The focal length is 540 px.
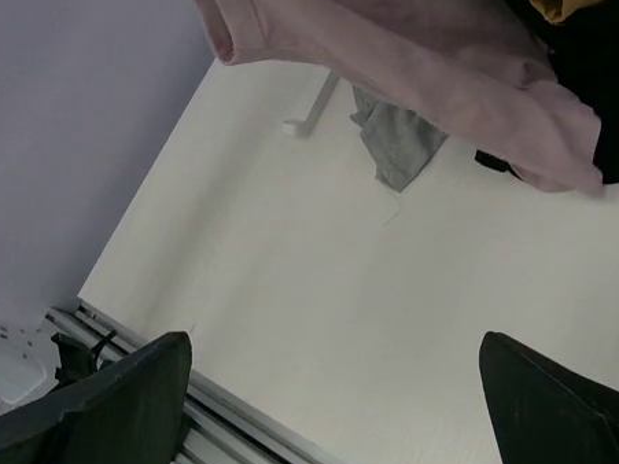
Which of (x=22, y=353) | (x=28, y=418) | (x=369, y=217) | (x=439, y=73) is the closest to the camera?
(x=28, y=418)

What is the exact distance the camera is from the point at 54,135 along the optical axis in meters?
0.85

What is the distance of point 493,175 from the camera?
54.8 centimetres

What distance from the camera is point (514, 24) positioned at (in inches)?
19.94

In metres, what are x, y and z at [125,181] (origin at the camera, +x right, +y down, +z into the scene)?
(-0.314, -0.084, 0.944)

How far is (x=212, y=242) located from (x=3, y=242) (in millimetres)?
334

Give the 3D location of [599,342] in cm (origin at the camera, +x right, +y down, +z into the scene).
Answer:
(23.8, 9.0, 42.1)

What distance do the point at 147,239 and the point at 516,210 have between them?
553 millimetres

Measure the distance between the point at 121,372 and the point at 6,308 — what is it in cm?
86.2

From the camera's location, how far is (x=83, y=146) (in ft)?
2.89

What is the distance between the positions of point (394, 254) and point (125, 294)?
439 mm

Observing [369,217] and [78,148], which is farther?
[78,148]

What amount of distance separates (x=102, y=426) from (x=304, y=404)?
48.2 cm

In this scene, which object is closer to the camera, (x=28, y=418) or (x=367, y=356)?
(x=28, y=418)

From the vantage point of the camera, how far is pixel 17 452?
7.0cm

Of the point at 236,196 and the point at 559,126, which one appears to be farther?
the point at 236,196

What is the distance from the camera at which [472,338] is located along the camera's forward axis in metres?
0.48

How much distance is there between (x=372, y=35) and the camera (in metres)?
0.41

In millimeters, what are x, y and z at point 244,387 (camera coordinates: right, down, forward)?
(-73, 177, 604)

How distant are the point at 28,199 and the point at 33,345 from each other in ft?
1.18

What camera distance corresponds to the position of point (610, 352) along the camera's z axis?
0.41 metres

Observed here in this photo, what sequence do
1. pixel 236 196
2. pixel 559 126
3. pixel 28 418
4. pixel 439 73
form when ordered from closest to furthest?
1. pixel 28 418
2. pixel 439 73
3. pixel 559 126
4. pixel 236 196

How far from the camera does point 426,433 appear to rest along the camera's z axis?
46.7cm
